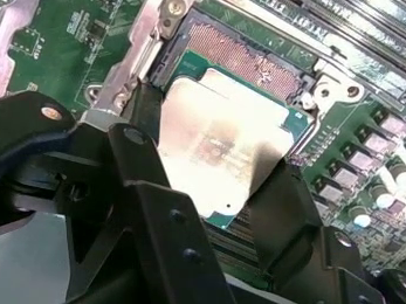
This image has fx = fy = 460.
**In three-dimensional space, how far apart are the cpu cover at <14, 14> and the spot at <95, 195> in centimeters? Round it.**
6 cm

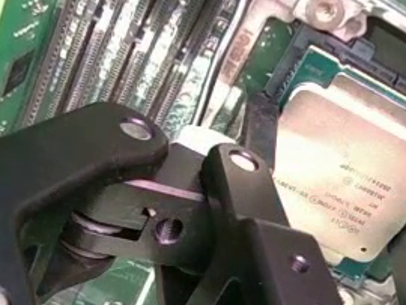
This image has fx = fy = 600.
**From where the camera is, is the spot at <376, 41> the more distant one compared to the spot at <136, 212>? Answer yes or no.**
yes

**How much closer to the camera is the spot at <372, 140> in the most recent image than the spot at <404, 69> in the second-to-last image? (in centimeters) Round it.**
5 cm

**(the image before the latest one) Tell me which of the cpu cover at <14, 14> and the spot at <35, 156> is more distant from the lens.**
the cpu cover at <14, 14>

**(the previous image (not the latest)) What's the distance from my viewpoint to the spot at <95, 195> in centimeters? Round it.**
11 cm

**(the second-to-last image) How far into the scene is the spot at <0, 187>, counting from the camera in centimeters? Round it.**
10 cm

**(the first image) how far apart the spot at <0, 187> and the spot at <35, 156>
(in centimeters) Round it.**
1 cm

